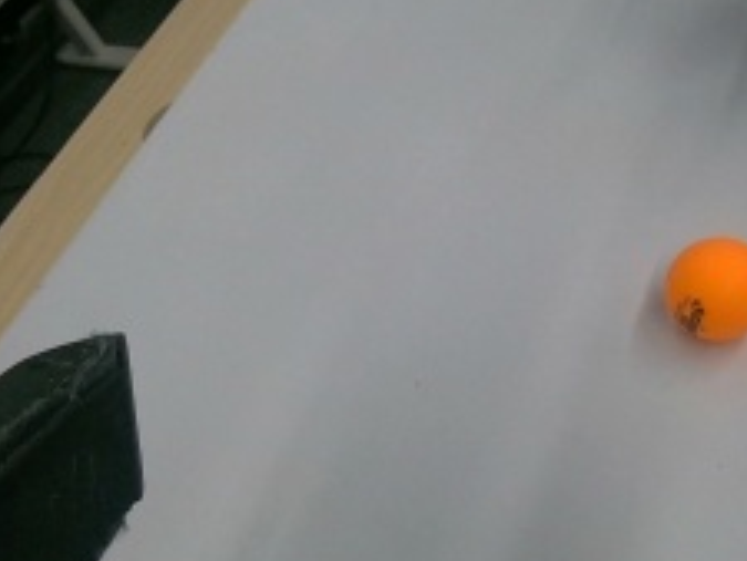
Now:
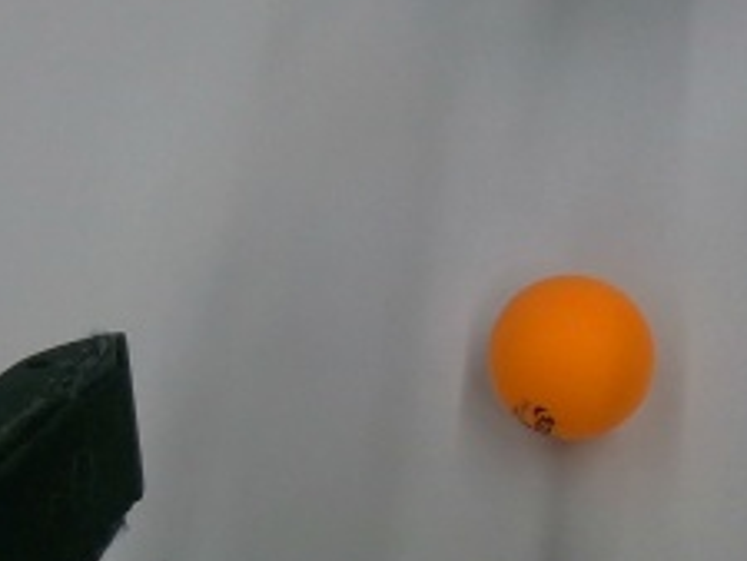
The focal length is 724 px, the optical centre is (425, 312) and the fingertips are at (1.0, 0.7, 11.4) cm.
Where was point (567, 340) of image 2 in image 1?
[721, 268]
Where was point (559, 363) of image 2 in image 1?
[714, 277]
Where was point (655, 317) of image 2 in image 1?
out of view
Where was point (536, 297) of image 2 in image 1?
[702, 245]
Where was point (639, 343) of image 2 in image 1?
out of view
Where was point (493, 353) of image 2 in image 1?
[669, 276]
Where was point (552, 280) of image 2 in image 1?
[714, 239]
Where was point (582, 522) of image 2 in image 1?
[700, 410]
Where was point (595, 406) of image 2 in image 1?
[732, 313]
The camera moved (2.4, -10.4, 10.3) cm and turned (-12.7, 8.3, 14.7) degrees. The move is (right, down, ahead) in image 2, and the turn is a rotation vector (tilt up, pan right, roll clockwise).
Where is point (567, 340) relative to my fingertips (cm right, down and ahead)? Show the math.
Match in image 1: (721, 268)
Lens distortion: small
Corrected for the turn = (721, 268) rotated by (12.7, -8.3, -14.7) degrees = (575, 47)
Disparity in y = 47 - 340 = -293 px
Pixels from centre = 47 - 312 = -265 px
Depth = (focal length · move down - pixels from centre · move ahead) / disparity = (724 · (-10.4) - (-265) · 10.3) / (-293) = (-7529.6 - (-2729.5)) / (-293) = -4800.1 / (-293) = 16.4 cm
Right of the camera = (x - centre x) · depth / focal length = (567 - 425) · 16.4 / 724 = 3.2 cm
Down from the camera = (y - centre y) · depth / focal length = (340 - 312) · 16.4 / 724 = 0.6 cm
Offset = (right, down, depth) - fingertips = (3.2, 0.6, 16.4) - (1.0, 0.7, 11.4) = (2.2, -0.1, 5.0) cm
If I closed now, would that point be between the fingertips? no
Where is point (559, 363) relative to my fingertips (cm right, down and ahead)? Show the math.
Match in image 1: (714, 277)
Lens distortion: small
Corrected for the turn = (714, 277) rotated by (12.7, -8.3, -14.7) degrees = (571, 58)
Disparity in y = 58 - 363 = -305 px
Pixels from centre = 58 - 312 = -254 px
Depth = (focal length · move down - pixels from centre · move ahead) / disparity = (724 · (-10.4) - (-254) · 10.3) / (-305) = (-7529.6 - (-2616.2)) / (-305) = -4913.4 / (-305) = 16.1 cm
Right of the camera = (x - centre x) · depth / focal length = (559 - 425) · 16.1 / 724 = 3.0 cm
Down from the camera = (y - centre y) · depth / focal length = (363 - 312) · 16.1 / 724 = 1.1 cm
Offset = (right, down, depth) - fingertips = (3.0, 1.1, 16.1) - (1.0, 0.7, 11.4) = (2.0, 0.4, 4.7) cm
If I closed now, would that point be between the fingertips? no
